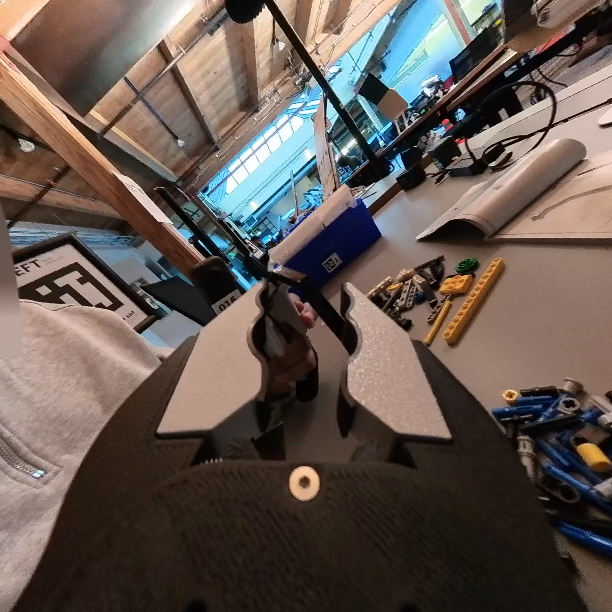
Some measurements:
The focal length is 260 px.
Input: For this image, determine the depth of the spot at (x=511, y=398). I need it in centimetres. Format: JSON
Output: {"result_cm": 15.1}
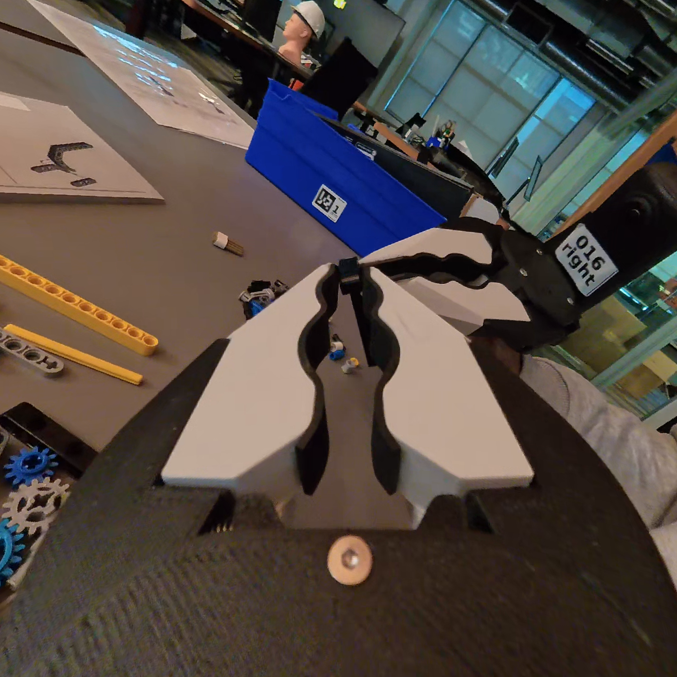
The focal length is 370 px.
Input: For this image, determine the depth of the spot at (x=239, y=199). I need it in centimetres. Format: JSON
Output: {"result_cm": 38.8}
